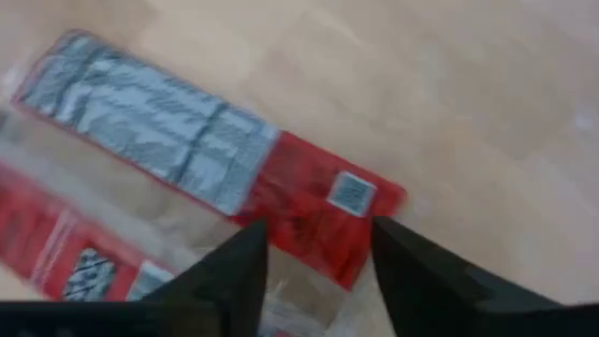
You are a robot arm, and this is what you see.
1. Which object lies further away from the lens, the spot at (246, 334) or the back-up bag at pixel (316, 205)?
The back-up bag at pixel (316, 205), by depth.
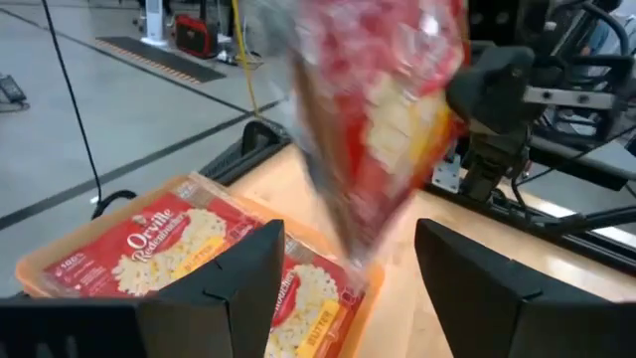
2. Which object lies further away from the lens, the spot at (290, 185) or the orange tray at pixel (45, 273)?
The spot at (290, 185), by depth.
